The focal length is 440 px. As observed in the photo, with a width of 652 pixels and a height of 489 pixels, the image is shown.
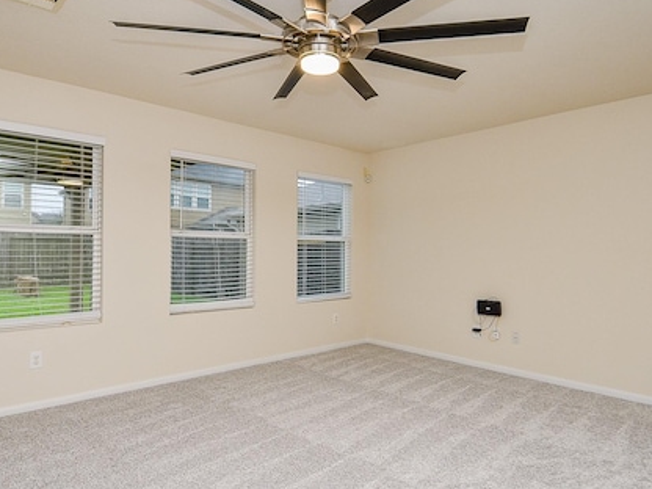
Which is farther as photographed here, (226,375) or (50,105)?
(226,375)

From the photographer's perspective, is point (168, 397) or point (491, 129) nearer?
point (168, 397)

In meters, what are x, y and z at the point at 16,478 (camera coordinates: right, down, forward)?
(-1.64, 1.25, 2.36)

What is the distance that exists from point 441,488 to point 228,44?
286 cm

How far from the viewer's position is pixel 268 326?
480cm

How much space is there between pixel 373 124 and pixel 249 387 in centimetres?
280

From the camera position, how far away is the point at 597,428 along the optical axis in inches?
117

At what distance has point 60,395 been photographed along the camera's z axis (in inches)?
138

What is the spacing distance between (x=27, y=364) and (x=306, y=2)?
3283mm

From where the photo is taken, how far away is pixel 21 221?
3.42 meters

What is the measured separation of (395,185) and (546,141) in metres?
1.88

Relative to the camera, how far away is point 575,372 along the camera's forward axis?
154 inches

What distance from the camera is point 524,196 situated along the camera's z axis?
4.32m

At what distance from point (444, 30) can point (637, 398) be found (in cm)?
345

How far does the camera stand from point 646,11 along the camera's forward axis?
2.34 meters

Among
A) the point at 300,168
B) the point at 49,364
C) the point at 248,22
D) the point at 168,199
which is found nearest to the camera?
the point at 248,22

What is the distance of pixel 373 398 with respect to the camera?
142 inches

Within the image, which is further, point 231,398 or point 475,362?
point 475,362

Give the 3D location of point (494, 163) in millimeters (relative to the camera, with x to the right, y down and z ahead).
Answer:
(1756, -833, 4551)

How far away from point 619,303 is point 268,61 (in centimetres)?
343

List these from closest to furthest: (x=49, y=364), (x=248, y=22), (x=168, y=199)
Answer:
(x=248, y=22), (x=49, y=364), (x=168, y=199)

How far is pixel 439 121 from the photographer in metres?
4.36

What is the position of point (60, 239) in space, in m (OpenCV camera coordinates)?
(-2.11, -0.04, 3.60)
